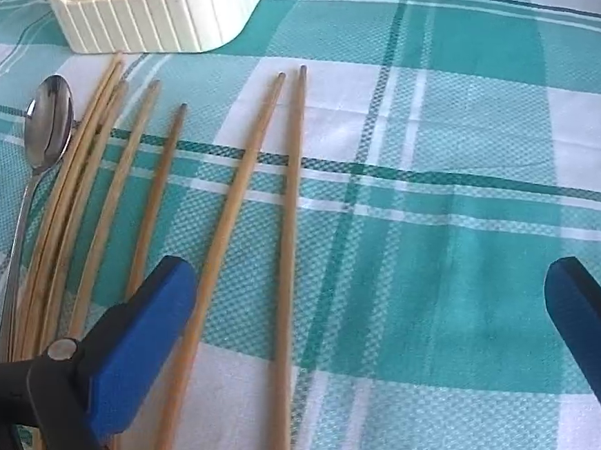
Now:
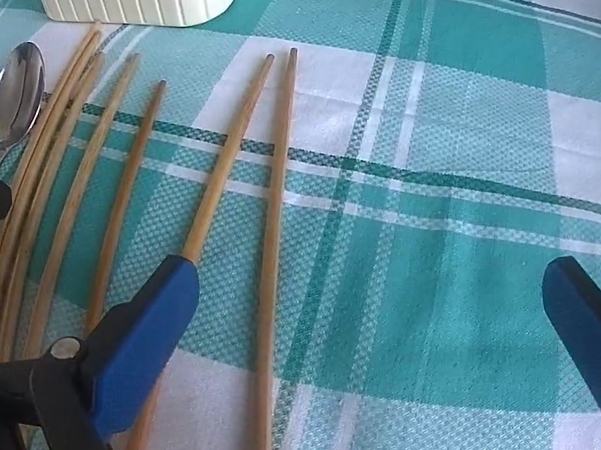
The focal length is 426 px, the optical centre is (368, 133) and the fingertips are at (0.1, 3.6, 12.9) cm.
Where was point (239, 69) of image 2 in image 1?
[253, 88]
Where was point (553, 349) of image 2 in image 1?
[556, 332]
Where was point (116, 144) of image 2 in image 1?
[144, 164]
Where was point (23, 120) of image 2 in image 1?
[55, 147]
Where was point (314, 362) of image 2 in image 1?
[329, 351]
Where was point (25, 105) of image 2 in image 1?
[57, 133]
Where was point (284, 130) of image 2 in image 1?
[297, 141]
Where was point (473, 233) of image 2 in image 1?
[476, 226]
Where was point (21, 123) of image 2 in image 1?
[54, 149]
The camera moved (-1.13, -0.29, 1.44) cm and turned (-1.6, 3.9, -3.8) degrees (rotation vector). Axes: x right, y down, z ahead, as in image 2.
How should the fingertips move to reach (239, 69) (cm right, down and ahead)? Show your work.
In image 1: (253, 88)
Lens distortion: too large to triangulate
Depth by eye ≈ 22.1 cm
Right of the camera ≈ -7.0 cm
Down from the camera ≈ -3.5 cm
From the fingertips = (right, down, depth) - fingertips = (-7.0, -3.5, 22.1) - (0.1, 3.6, 12.9) = (-7.1, -7.1, 9.2) cm
Between the fingers? no
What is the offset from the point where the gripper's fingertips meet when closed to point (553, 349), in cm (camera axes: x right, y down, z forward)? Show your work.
In image 1: (556, 332)
Lens distortion: too large to triangulate
Depth by eye ≈ 13.7 cm
Right of the camera ≈ 7.1 cm
Down from the camera ≈ 8.3 cm
From the fingertips = (right, down, depth) - fingertips = (7.1, 8.3, 13.7) - (0.1, 3.6, 12.9) = (7.0, 4.7, 0.8) cm
Between the fingers? no
